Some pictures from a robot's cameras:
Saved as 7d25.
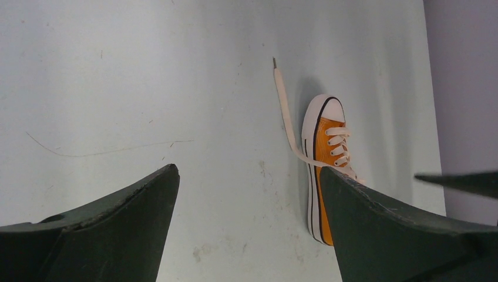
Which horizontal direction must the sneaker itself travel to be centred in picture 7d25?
Left.
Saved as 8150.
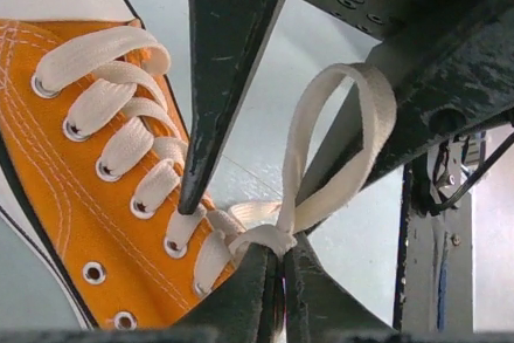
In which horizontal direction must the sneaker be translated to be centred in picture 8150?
Right.
